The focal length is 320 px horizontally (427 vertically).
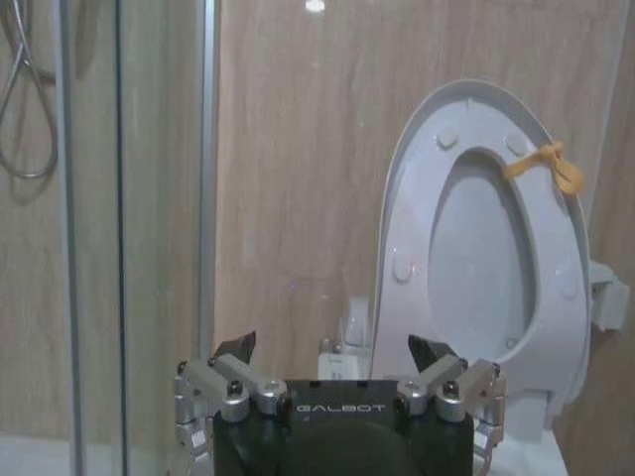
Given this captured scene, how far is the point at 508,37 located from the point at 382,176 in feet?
1.421

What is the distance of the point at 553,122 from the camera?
876 millimetres

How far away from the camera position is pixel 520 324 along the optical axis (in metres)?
0.636

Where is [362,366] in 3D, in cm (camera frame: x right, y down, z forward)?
(8.5, 19.1, 67.5)

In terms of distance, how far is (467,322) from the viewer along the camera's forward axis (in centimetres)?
64.2

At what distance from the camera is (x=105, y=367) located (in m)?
0.540

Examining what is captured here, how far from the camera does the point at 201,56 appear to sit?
817 mm

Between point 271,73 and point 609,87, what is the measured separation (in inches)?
36.30

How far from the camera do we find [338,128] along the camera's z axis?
0.876 meters

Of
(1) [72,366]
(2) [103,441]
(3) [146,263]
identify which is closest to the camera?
(1) [72,366]

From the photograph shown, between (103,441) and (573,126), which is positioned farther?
(573,126)

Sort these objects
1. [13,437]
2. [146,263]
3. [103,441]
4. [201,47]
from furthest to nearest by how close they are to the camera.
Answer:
1. [13,437]
2. [201,47]
3. [146,263]
4. [103,441]

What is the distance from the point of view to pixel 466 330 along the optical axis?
0.643m

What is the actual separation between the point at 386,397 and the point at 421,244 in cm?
45.5

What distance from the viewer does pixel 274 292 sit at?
3.042 ft

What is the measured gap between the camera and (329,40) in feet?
2.808

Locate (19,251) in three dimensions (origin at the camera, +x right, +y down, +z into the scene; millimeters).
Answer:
(-859, 12, 906)

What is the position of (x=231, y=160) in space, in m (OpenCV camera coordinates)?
(-0.250, -0.176, 0.889)

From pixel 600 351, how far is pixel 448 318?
55.7cm

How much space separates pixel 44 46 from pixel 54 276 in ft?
1.543

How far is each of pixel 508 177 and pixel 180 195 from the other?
28.38 inches

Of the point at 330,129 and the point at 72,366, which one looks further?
the point at 330,129
